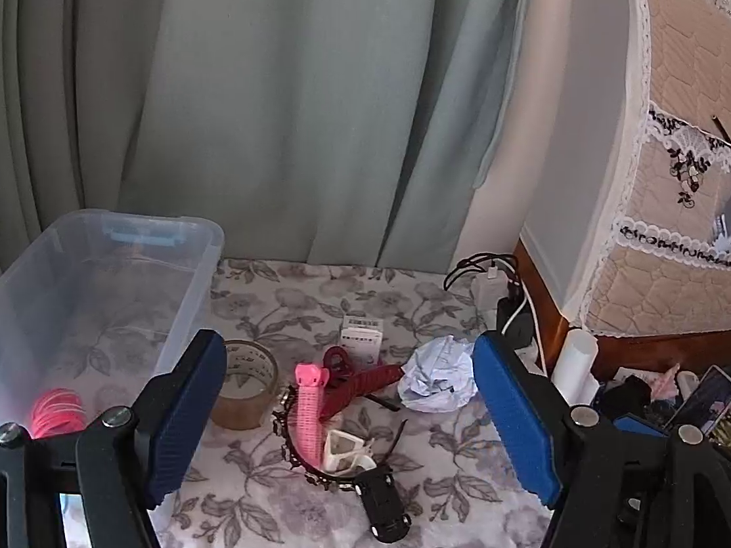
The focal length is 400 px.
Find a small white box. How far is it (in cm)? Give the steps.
Pixel: (362, 337)
Edge pixels: (339, 339), (381, 344)
Apparent span = sqrt((381 - 339)^2 + (344 - 339)^2) = 42 px
Real span ≈ 4.5 cm
Distance = focal length * real span / apparent span = 400 * 4.5 / 42 = 42.9 cm
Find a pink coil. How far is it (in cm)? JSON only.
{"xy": [57, 413], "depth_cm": 27.9}
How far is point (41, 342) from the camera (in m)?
0.337
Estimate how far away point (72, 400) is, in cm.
30.2
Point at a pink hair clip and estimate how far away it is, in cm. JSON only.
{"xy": [313, 409], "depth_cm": 35.4}
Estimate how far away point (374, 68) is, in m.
0.444
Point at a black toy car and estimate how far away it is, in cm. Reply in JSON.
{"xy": [385, 501], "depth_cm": 29.3}
